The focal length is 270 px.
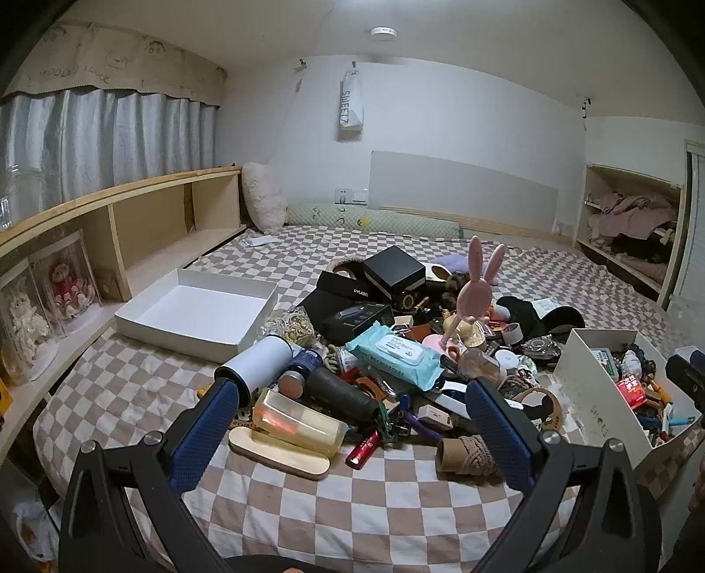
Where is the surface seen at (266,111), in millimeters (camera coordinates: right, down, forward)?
(-436, -1006, 1119)

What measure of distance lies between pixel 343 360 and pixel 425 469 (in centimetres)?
21.4

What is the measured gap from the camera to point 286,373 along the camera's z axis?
366 mm

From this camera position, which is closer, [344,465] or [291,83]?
[344,465]

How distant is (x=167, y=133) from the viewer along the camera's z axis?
79.5cm

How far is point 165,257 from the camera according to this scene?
79.2 centimetres

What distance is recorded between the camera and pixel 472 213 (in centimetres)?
131.7

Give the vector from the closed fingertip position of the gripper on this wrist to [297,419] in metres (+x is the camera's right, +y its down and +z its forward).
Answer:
(-0.063, 0.107, 0.172)

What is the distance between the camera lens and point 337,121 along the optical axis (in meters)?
1.14

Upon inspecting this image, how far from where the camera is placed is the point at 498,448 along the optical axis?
0.251 feet

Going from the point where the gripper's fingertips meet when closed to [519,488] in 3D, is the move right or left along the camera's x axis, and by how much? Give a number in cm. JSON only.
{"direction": "right", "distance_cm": 5.4}

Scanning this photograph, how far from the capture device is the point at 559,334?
0.56m

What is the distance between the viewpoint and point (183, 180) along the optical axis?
2.121 feet

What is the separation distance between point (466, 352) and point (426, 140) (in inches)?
46.83

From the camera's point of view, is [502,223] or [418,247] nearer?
[418,247]

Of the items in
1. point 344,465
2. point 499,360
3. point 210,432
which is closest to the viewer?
point 210,432

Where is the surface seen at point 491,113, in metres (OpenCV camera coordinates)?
(0.754, -1.003, 1.031)

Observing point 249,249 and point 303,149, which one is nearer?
point 249,249

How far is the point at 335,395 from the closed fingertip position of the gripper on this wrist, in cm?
23.3

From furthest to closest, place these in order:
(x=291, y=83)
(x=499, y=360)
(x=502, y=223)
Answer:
(x=502, y=223) → (x=291, y=83) → (x=499, y=360)

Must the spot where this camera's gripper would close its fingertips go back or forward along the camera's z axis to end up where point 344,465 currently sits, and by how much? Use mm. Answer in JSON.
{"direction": "forward", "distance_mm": 162}

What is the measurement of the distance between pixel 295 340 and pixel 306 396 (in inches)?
5.76

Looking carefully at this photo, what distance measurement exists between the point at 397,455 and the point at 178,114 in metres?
1.42

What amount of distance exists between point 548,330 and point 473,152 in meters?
1.09

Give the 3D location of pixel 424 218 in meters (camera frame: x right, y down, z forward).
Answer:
(0.373, -0.414, 1.268)

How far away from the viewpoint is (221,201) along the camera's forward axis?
1.04 meters

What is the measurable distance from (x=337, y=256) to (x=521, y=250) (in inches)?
36.30
